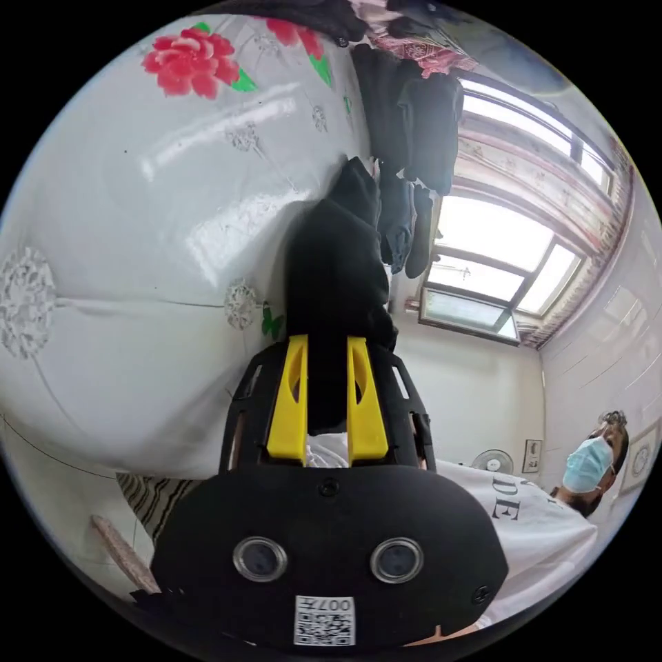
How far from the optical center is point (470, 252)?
5.612 ft

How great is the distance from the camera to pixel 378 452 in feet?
0.197

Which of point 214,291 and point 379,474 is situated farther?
point 214,291

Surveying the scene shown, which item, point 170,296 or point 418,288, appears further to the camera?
point 418,288

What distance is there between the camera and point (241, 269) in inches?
4.47

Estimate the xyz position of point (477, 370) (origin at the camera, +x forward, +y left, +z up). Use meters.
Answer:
(1.946, -1.761, -0.413)

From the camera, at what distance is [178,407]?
8.0 cm

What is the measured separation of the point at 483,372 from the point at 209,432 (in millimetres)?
2659

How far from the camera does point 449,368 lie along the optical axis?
2.059 metres

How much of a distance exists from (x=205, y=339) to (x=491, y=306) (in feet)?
9.314

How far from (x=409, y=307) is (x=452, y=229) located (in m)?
1.049

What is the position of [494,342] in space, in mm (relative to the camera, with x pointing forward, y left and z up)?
(1964, -2074, -75)

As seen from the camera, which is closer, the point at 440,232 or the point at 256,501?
the point at 256,501

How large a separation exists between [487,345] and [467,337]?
0.307 meters

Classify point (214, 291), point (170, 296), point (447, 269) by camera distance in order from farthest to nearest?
point (447, 269)
point (214, 291)
point (170, 296)

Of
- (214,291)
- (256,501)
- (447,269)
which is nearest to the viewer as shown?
(256,501)

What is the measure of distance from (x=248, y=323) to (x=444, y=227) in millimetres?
2296

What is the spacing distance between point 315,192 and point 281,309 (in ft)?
0.446

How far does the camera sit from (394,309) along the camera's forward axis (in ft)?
8.041

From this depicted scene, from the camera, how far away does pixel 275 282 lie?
5.96 inches

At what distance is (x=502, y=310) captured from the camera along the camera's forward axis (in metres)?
1.930

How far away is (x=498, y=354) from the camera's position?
1.918 metres

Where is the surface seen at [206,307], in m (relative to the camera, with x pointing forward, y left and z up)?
(0.093, 0.069, 0.016)
